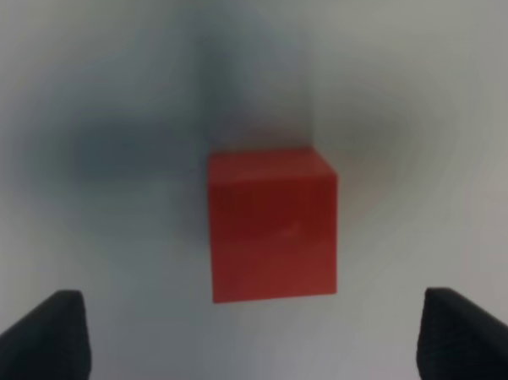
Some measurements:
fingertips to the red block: 1.5 in
